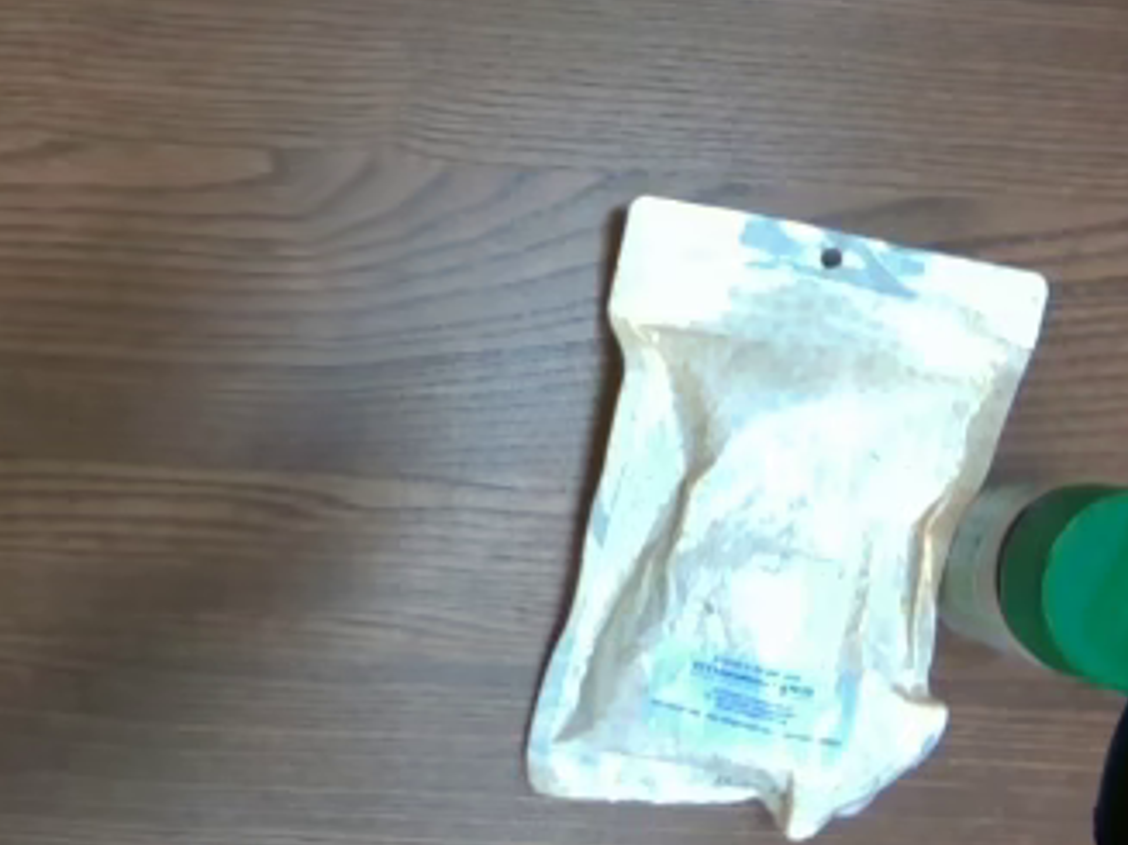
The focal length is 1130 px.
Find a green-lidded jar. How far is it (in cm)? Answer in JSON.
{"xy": [1084, 563], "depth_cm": 36.0}
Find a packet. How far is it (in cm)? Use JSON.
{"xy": [826, 350], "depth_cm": 41.9}
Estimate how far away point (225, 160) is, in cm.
43.0
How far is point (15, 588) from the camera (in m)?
0.419
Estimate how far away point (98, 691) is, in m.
0.420
